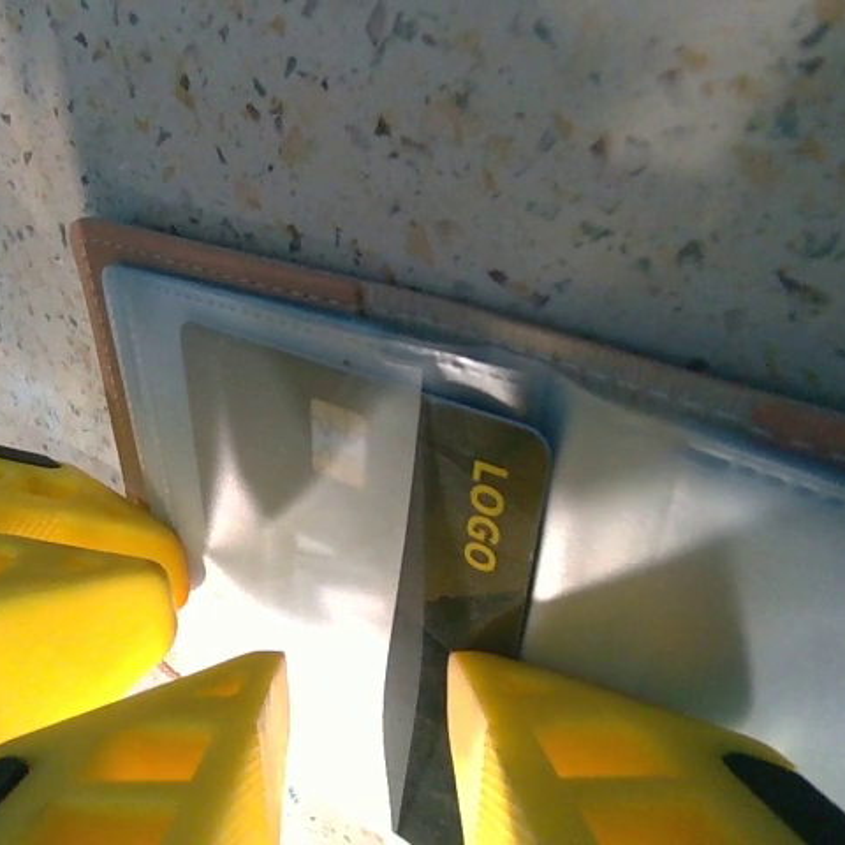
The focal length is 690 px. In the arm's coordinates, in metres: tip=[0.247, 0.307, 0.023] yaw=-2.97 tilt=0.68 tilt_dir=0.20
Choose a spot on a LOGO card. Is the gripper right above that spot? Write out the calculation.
LOGO card: at (479, 527)
Where the gripper would land: (408, 648)
Offset right in the image ≈ 0.010 m
Offset up in the image ≈ 0.027 m
Image right, in the arm's axes = (cos(yaw), sin(yaw)) = (cos(-2.97), sin(-2.97)) = (-0.985, -0.171)
Image up, in the arm's axes = (-sin(yaw), cos(yaw)) = (0.171, -0.985)
Move = offset right × image right + offset up × image up = 0.010 × (-0.985, -0.171) + 0.027 × (0.171, -0.985) = (-0.005, -0.028) m
Goal = tip + move = (0.247, 0.307) + (-0.005, -0.028) = (0.242, 0.279) m
Distance to move = √((-0.005)² + (-0.028)²) = 0.028 m
Lined up (within 0.02 m)? 0.028 ≥ 0.02, so no
